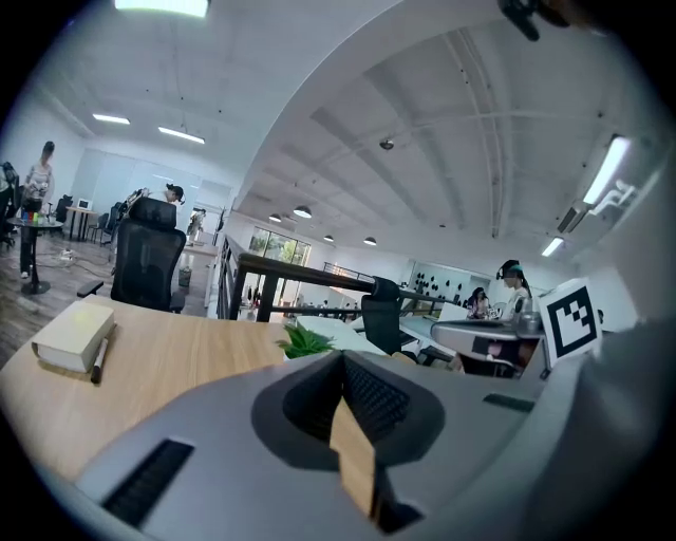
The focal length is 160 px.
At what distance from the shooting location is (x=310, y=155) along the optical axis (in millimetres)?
3470

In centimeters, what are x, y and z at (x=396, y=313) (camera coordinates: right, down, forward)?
(45.4, 32.0, 115.6)

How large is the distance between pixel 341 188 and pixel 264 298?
461.3 cm

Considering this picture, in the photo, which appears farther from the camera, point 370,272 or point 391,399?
point 370,272

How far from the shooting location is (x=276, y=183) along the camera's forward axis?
4.813 m

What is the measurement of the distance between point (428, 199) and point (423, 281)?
3.333 m

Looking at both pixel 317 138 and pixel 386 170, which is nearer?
pixel 317 138

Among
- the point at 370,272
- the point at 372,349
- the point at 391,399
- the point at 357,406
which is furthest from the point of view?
the point at 370,272

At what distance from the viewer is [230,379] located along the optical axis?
0.062m

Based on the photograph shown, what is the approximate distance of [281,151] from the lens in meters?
3.414

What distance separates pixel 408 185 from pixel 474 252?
10.169ft

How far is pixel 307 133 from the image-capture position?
2732 millimetres

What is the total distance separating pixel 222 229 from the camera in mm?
3882

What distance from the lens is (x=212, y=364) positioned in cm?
30.8

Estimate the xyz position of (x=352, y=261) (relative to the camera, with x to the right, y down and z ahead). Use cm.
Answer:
(67.4, -45.8, 711.7)

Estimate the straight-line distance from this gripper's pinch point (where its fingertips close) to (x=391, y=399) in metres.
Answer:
0.052

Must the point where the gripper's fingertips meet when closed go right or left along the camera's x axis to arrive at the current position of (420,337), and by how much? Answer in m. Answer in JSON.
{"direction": "right", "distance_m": 0.668}

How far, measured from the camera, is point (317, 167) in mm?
3866

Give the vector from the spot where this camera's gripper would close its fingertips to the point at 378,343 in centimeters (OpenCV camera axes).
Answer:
(25.9, 41.5, 85.0)

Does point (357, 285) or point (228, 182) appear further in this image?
point (228, 182)

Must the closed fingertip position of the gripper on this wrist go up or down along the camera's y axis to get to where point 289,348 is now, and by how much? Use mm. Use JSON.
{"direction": "down", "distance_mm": 123}

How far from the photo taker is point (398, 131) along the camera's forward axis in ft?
7.016

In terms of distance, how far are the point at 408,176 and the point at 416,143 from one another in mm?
1112

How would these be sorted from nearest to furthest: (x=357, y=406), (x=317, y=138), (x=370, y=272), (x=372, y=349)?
(x=357, y=406) < (x=372, y=349) < (x=317, y=138) < (x=370, y=272)

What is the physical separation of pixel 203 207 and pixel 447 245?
777.2 cm

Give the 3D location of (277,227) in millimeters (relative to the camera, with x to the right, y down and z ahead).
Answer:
(-2739, -2011, 6866)

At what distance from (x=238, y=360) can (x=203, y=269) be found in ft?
15.268
